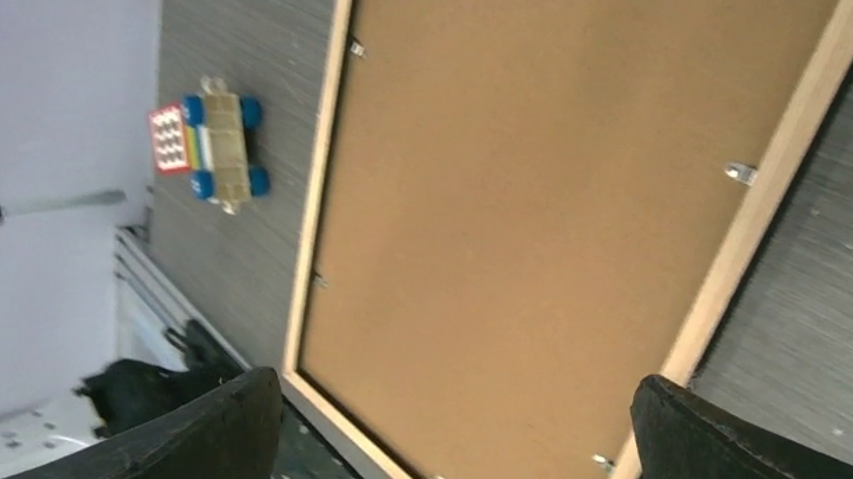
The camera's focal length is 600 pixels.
How much reach is still needed along the approach axis to get level with the brown board near x=533, y=229?
=> 19.9 cm.
how far ahead along the gripper direction is the small metal clip near x=742, y=173
=> 15.5 cm.
How far does the brown board near x=533, y=229 sit to either side of the jaws?
=> 4.5 cm to the right.
Does the small metal clip near x=742, y=173 appear on the right-hand side relative to the gripper?
=> Yes.
